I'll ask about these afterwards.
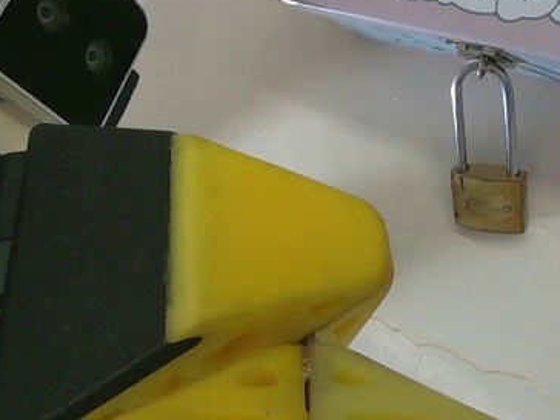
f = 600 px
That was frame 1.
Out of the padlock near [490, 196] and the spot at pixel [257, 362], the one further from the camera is the padlock near [490, 196].
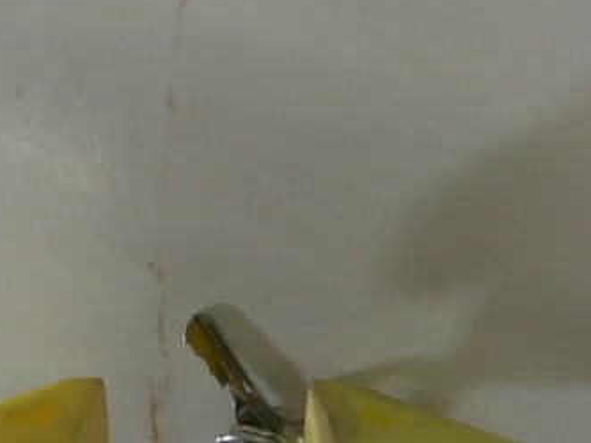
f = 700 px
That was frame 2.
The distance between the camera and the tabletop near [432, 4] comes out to 0.08 m.
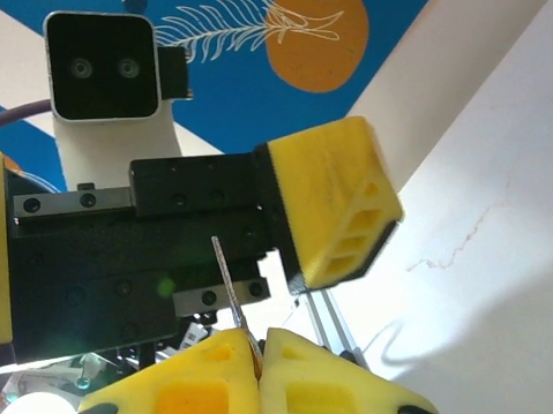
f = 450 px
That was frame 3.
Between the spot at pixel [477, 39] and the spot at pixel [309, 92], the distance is 0.27 m.
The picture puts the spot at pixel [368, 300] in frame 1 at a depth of 0.10 m.
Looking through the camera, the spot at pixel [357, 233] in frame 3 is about 0.14 m away.
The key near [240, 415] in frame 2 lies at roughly 0.11 m from the camera.
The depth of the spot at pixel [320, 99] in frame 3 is 0.71 m.
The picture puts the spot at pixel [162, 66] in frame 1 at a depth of 0.37 m.
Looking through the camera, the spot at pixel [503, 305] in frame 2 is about 0.09 m away.
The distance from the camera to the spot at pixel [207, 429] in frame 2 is 0.11 m.
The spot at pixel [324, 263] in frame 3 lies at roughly 0.15 m from the camera.
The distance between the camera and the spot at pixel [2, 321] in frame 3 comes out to 0.11 m.
